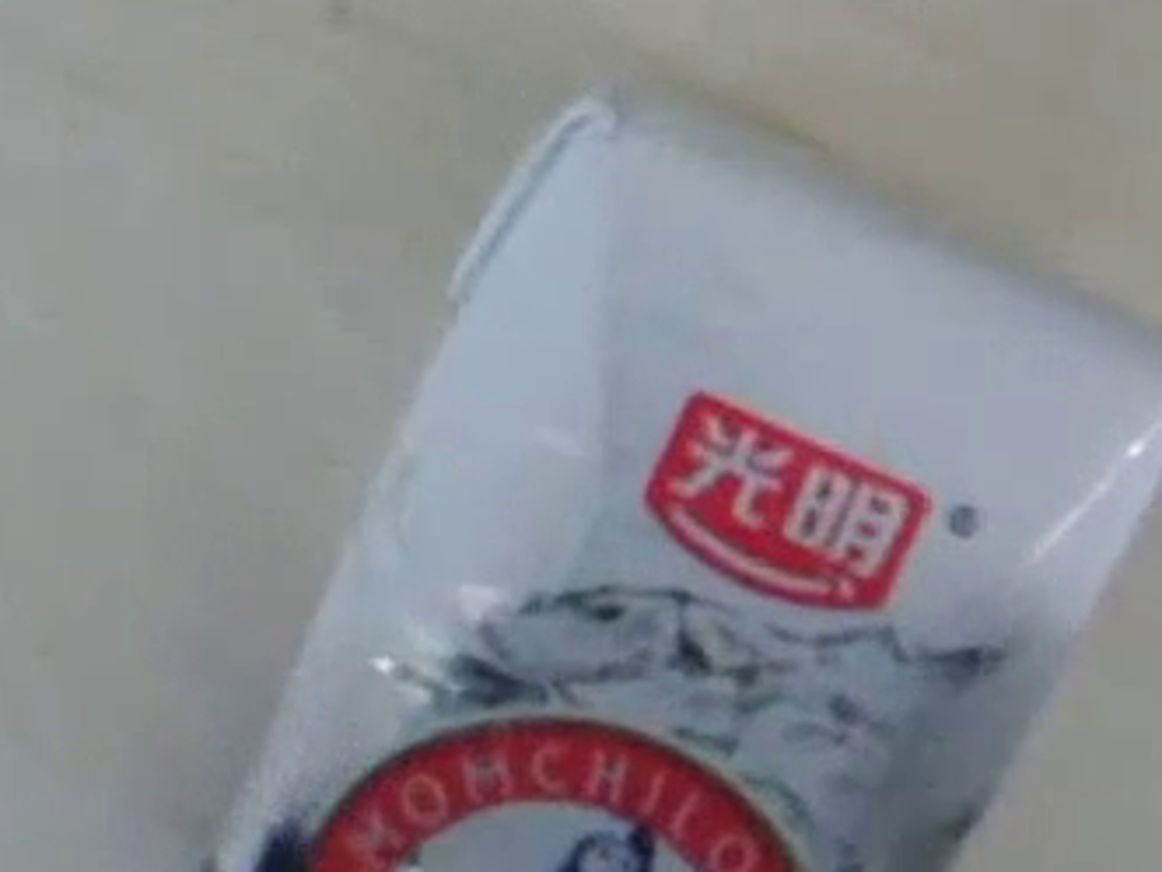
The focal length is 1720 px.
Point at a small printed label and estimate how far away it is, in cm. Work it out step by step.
Pixel: (789, 516)
Opposite edges: (662, 459), (901, 568)
Apparent size = sqrt((901 - 662)^2 + (568 - 459)^2) = 263 px
Actual size: about 1.7 cm
Distance from the camera = focal length * actual size / apparent size = 1720 * 1.7 / 263 = 11.1 cm
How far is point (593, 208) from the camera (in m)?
0.111
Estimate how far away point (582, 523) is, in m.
0.112
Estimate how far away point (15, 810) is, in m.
0.165
